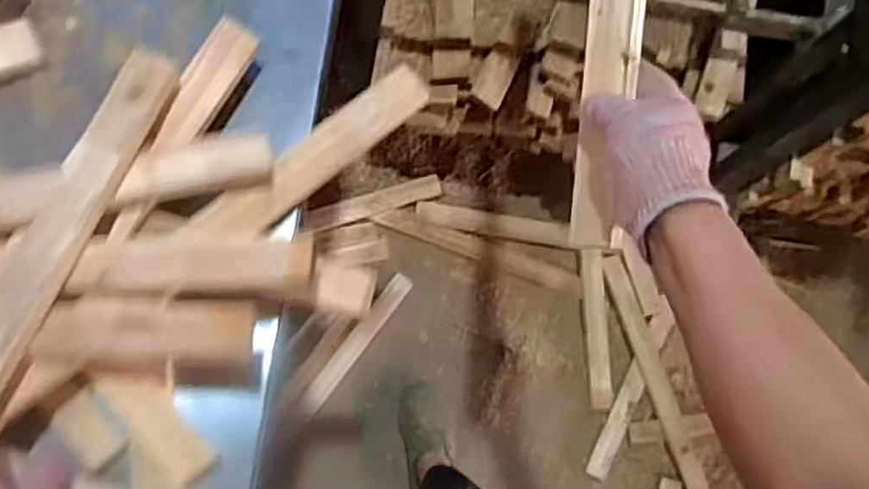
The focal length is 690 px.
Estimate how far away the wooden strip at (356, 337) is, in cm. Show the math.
Edges: (408, 277), (302, 413)
Actual size: about 34.5 cm
Apparent size = sqrt((408 - 302)^2 + (413 - 277)^2) = 172 px
Distance from the camera = focal length * actual size / apparent size = 690 * 34.5 / 172 = 138.4 cm
